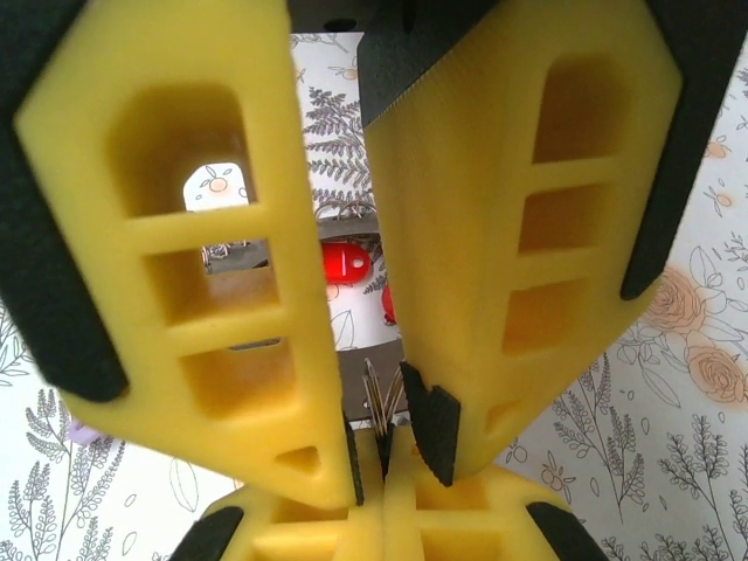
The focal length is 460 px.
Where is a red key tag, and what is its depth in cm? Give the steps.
Position in the image: (346, 260)
Endpoints: (345, 243), (345, 283)
Span in pixels = 283 − 243 = 40 px
True span ≈ 1.9 cm
Depth = focal length × true span ÷ span in pixels = 460 × 1.9 ÷ 40 = 21.9 cm
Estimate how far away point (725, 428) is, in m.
0.194
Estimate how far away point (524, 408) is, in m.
0.061
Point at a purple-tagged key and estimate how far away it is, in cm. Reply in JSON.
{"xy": [84, 438], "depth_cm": 16.6}
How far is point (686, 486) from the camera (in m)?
0.180
